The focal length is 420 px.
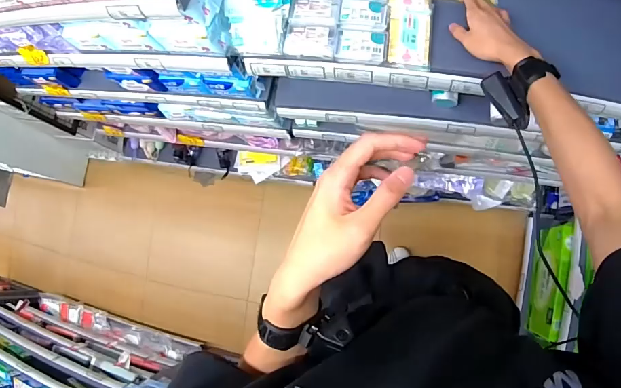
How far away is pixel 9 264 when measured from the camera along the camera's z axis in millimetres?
1968

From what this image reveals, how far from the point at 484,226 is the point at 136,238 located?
1537 mm

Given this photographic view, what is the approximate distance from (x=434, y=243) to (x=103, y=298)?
1.504 metres

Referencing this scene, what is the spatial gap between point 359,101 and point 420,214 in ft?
2.616

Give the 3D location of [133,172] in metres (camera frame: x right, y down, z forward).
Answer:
(-0.842, -0.095, 1.874)

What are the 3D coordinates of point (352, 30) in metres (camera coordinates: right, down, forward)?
(0.066, -0.259, 0.631)

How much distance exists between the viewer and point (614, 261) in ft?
1.039

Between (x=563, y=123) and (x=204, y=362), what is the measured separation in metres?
0.478

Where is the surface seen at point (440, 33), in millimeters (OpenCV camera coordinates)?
(212, -259, 624)

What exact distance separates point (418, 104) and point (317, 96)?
0.700 feet

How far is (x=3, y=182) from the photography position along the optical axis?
6.572 feet

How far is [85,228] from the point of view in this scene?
1.923 metres

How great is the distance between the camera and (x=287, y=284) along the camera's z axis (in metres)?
0.360

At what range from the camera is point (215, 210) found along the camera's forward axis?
1.781m

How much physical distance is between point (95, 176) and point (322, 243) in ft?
6.304

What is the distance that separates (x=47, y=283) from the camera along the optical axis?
1.846 m

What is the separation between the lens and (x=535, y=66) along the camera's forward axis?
0.466 metres

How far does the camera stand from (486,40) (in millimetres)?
518
